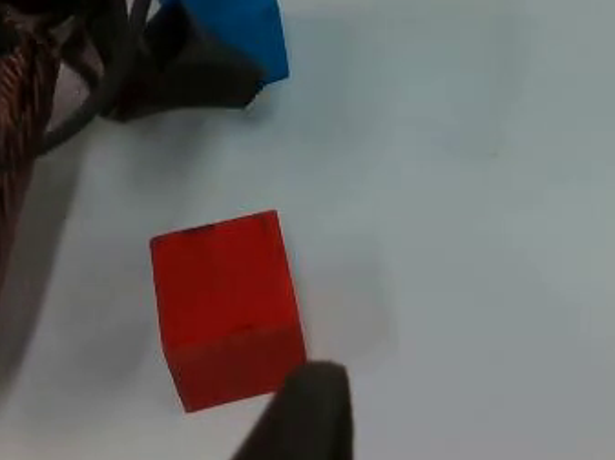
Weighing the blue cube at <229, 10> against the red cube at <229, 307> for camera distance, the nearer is the red cube.
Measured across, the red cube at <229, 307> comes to 1.9 inches.
